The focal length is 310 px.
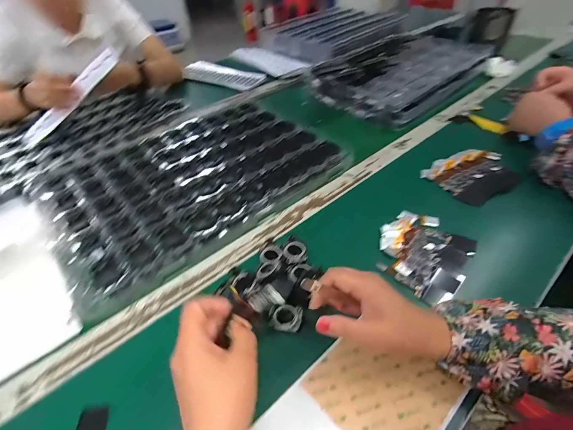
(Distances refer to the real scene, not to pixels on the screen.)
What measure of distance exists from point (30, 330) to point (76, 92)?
0.483m

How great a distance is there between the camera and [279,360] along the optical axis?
0.372m

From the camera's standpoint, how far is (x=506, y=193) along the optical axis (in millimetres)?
513

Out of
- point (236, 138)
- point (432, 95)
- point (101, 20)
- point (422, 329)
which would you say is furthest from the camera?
point (101, 20)

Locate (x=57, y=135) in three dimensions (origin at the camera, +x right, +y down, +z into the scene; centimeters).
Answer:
(-50.1, -17.3, 68.7)

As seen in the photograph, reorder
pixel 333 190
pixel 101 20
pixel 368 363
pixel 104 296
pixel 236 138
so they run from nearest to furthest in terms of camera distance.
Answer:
1. pixel 368 363
2. pixel 104 296
3. pixel 333 190
4. pixel 236 138
5. pixel 101 20

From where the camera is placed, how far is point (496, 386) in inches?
11.22

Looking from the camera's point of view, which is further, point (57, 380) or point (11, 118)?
point (11, 118)

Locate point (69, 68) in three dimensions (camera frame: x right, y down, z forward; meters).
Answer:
(-0.609, -0.412, 0.879)

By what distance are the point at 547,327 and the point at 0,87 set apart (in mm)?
1154

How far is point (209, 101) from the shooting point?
36.99 inches

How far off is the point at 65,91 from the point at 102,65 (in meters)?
0.096

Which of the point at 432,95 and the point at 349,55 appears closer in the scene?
the point at 432,95

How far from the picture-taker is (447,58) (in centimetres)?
81.3

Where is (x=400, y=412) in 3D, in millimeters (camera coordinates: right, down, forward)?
(112, 193, 306)

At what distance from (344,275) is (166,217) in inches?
11.87

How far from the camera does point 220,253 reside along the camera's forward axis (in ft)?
1.509

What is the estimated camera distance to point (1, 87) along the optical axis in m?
0.780

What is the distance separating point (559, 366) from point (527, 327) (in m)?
0.037

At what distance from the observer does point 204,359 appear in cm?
23.5

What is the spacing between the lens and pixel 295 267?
0.426 m

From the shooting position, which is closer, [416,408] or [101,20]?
[416,408]

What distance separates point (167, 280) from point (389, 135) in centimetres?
59.3
